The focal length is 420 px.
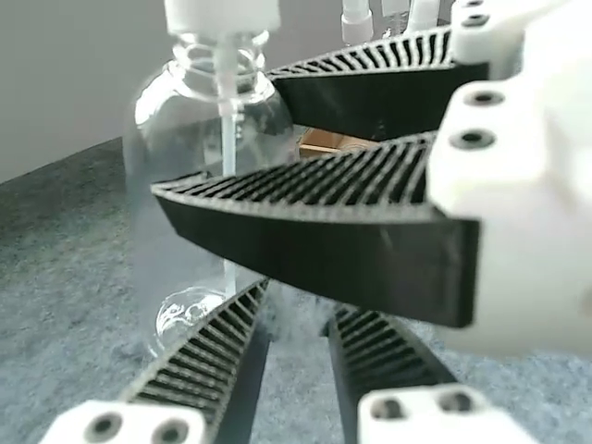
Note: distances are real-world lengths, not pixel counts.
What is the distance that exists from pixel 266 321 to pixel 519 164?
0.247ft

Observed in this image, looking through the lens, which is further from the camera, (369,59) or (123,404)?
(369,59)

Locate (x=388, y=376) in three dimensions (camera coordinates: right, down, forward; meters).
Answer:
(0.020, 0.033, 0.088)

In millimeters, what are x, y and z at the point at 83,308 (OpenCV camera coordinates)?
(-139, 56, 274)

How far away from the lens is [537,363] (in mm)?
221

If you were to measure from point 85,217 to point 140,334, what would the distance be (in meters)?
0.146

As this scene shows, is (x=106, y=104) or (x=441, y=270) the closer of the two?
(x=441, y=270)

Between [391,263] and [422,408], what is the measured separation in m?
0.032

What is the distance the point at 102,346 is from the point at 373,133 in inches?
8.63

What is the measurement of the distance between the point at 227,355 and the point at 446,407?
0.046m

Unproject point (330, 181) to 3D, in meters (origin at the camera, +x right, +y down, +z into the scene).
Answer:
(0.006, -0.007, 0.073)

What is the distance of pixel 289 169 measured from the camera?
3.22 inches

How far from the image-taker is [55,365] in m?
0.243

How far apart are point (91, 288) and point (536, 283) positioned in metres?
0.292

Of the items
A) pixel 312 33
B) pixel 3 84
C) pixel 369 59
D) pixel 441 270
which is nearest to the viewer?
pixel 441 270

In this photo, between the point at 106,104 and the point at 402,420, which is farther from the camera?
the point at 106,104

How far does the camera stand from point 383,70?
0.321 ft

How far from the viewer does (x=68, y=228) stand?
0.341m

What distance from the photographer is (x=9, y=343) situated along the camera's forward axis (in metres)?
0.257

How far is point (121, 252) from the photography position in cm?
31.4

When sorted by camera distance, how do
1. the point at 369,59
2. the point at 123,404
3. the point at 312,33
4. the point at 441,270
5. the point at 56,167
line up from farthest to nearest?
the point at 312,33
the point at 56,167
the point at 369,59
the point at 123,404
the point at 441,270

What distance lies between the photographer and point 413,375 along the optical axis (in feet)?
0.283

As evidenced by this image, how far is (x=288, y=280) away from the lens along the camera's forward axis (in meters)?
0.074
